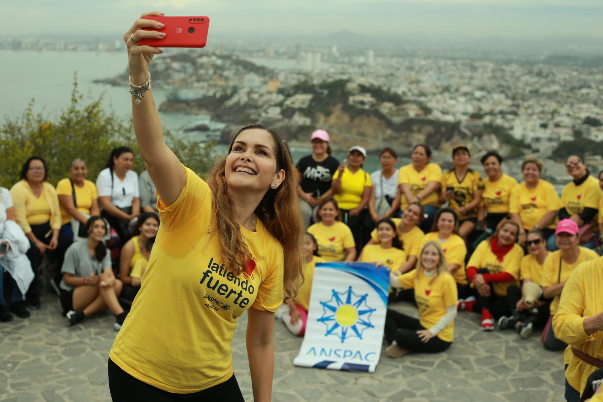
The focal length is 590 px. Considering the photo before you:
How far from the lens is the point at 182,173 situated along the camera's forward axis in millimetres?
1900

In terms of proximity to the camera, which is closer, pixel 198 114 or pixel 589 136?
pixel 589 136

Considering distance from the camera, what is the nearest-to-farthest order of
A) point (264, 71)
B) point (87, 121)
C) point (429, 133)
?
point (87, 121) → point (429, 133) → point (264, 71)

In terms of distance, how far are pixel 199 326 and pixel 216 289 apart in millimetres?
167

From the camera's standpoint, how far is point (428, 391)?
525 centimetres

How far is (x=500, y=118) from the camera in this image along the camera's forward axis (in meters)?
14.3

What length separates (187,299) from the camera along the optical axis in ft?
6.72

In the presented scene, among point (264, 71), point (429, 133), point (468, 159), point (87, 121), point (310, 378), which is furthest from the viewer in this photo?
point (264, 71)

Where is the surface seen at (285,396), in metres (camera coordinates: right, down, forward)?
(-0.14, 1.71, 5.17)

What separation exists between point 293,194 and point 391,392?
11.1ft

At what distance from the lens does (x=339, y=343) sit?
607 centimetres

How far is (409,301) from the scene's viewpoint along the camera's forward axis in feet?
23.6

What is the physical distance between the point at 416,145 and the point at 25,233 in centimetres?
510

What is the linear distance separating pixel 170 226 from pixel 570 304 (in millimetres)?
2772

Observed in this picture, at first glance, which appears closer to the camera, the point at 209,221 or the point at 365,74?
the point at 209,221

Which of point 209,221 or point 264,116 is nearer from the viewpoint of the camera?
point 209,221

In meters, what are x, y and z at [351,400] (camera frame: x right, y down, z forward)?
(0.43, 1.73, 5.11)

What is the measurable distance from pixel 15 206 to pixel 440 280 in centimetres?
486

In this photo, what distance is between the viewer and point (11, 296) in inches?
264

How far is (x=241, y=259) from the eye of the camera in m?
2.12

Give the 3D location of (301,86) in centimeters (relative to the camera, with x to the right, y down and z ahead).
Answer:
(0, -341, 1762)

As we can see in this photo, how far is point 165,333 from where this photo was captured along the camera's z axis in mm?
2076

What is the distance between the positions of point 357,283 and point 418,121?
8233 mm
